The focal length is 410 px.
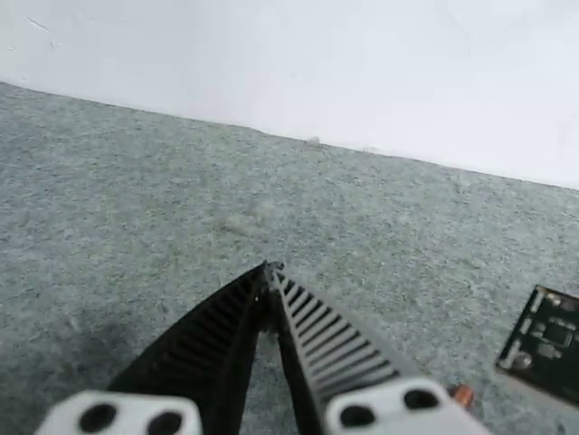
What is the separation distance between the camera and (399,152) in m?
0.429

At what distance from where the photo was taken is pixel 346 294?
0.268m

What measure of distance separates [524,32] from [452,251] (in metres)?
0.214

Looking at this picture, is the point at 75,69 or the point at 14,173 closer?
the point at 14,173

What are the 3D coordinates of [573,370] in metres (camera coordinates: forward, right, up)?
(0.241, 0.168, -0.089)

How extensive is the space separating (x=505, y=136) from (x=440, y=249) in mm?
185

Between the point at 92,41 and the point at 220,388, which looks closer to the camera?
the point at 220,388

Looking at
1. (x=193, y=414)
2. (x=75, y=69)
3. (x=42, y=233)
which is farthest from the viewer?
(x=75, y=69)

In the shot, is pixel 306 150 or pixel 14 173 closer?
pixel 14 173

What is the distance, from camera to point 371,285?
0.278m

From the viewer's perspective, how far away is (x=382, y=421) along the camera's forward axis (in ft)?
0.230

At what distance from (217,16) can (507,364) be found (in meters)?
0.373

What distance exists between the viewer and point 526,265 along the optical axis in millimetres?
313

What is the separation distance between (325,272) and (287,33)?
0.244 meters

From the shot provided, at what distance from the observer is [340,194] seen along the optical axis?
1.168 feet

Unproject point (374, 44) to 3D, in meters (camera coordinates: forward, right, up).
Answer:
(0.388, 0.082, 0.165)

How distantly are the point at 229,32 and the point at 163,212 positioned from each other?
7.98 inches

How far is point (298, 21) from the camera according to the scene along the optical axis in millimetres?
385

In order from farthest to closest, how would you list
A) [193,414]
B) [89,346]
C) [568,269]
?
[568,269]
[89,346]
[193,414]

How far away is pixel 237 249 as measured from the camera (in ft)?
0.944

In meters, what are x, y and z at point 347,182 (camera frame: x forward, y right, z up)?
(0.373, 0.054, 0.033)

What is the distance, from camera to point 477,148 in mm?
433

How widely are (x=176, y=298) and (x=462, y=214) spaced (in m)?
0.250
